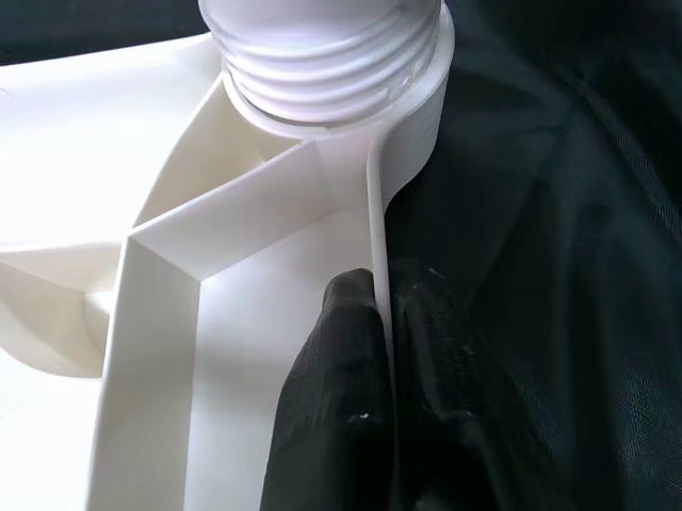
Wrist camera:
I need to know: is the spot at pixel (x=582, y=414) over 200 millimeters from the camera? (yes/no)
No
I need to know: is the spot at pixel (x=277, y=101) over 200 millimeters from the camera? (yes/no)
No
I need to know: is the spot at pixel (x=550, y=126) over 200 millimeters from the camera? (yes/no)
No
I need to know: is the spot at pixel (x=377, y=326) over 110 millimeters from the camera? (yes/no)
No
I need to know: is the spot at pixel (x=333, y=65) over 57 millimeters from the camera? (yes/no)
Yes
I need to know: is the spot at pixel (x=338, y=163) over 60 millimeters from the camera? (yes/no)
Yes
